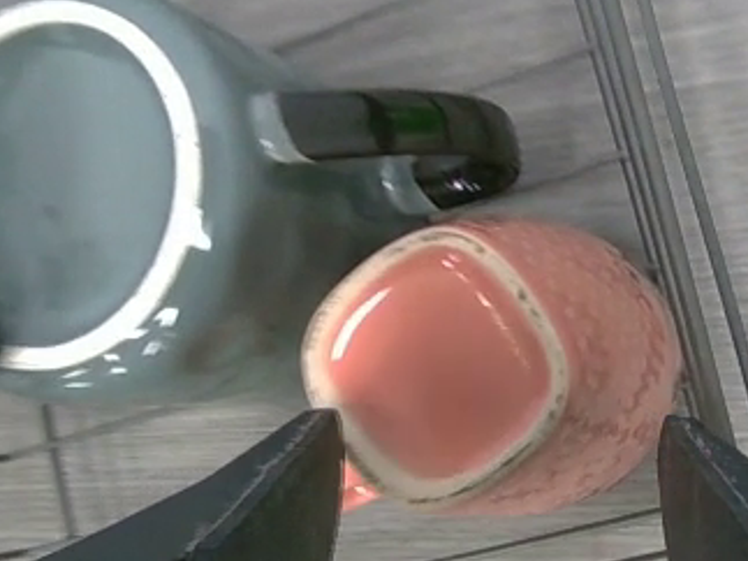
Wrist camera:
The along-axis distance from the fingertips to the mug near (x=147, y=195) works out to 4 centimeters.
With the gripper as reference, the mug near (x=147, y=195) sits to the left.
